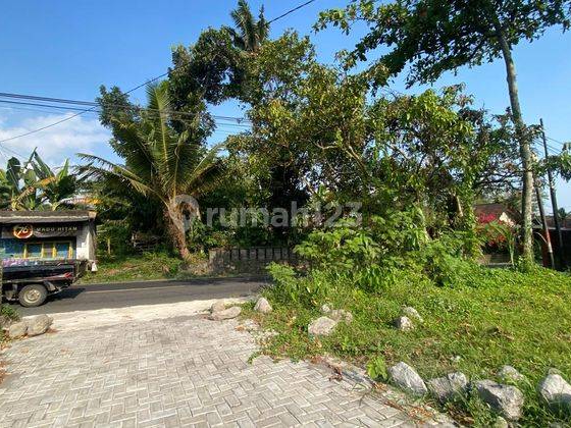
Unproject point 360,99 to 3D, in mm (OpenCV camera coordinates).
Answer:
(1955, -3016, 9521)

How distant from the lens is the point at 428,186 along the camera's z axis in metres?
9.56

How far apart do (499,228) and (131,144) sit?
12.7m

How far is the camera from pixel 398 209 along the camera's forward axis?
8575 mm

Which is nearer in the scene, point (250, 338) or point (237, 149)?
point (250, 338)

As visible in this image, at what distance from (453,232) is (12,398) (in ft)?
29.8

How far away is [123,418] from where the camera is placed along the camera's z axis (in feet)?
10.2

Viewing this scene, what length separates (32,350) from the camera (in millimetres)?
5120

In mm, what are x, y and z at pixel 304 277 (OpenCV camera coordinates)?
(379, 1315, 7402)

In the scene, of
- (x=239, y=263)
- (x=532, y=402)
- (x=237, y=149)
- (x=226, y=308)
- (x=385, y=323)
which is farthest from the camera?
(x=239, y=263)

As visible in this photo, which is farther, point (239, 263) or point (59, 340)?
point (239, 263)

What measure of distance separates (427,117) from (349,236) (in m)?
3.52

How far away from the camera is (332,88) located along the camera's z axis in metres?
9.76

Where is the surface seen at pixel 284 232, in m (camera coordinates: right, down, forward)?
(-0.05, 0.92, 17.45)

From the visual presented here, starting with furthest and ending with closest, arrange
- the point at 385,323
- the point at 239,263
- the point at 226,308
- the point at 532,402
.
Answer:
the point at 239,263 > the point at 226,308 > the point at 385,323 > the point at 532,402

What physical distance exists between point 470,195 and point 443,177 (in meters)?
0.82

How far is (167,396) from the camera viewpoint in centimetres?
352

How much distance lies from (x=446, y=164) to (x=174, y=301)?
7.71m

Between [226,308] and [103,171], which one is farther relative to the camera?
[103,171]

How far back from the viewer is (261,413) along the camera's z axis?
322 centimetres

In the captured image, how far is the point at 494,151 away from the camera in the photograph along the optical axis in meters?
9.02

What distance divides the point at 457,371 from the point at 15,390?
457 cm

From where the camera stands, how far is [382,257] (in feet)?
24.9
